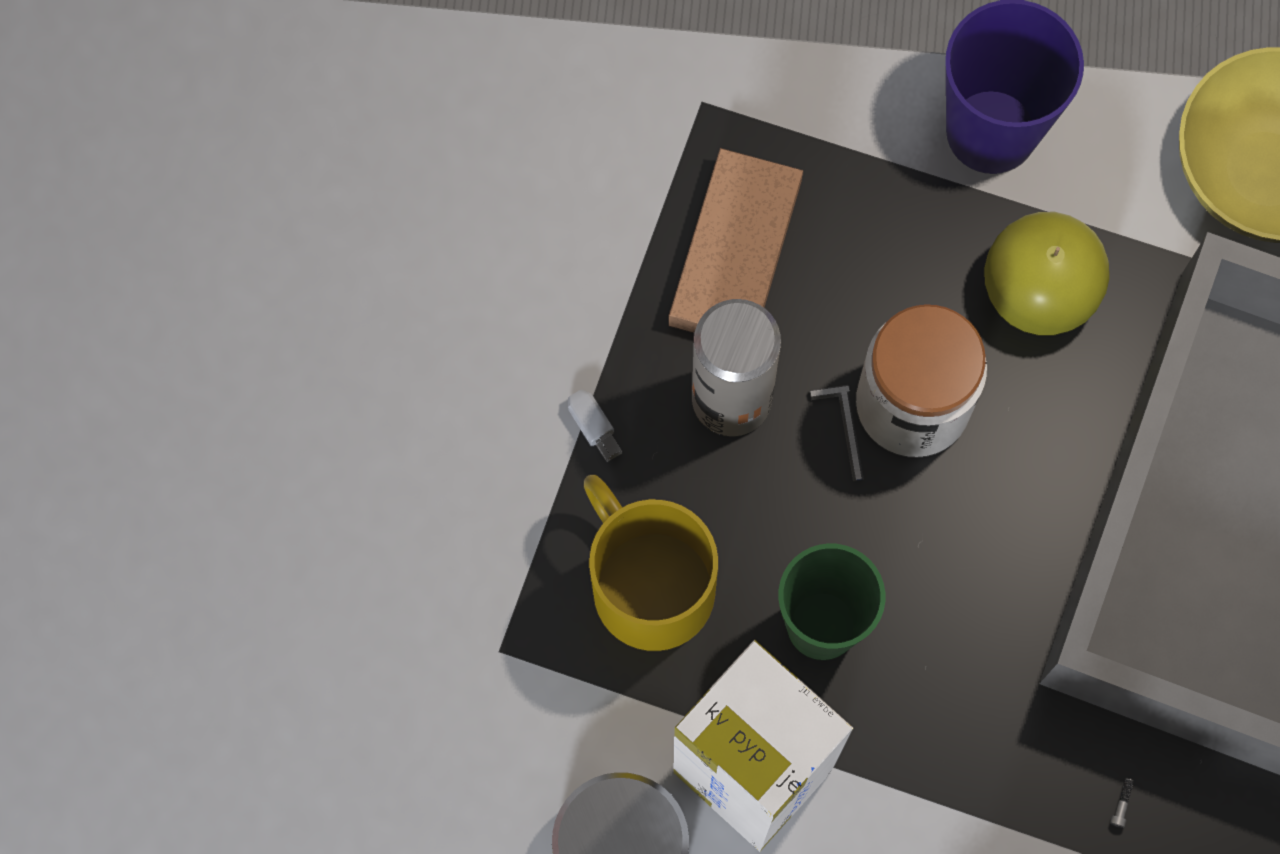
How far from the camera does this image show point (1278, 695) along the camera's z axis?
1531 mm

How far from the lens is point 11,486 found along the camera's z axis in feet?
5.19

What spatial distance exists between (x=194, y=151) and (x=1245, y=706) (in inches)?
31.12

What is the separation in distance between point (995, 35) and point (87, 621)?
0.70m

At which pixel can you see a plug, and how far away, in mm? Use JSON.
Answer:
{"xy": [593, 423], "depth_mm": 1574}

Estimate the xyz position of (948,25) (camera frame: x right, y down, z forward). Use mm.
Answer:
(338, -440, 2629)

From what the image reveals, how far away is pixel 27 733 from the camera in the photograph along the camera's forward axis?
5.043 feet

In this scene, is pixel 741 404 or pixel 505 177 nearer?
pixel 741 404

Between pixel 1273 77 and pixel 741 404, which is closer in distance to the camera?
pixel 741 404

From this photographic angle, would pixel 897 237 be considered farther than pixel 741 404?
Yes

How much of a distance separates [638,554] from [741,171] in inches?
10.56

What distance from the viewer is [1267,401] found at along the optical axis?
62.35 inches

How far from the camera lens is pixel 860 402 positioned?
5.115 ft

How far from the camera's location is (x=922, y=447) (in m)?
1.55

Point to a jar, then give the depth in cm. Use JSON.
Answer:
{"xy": [921, 380], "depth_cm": 148.5}

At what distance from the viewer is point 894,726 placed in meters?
1.53

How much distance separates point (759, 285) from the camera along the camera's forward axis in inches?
62.53

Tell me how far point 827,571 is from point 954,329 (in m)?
0.17

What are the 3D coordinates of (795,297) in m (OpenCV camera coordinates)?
(0.104, -0.087, 1.610)
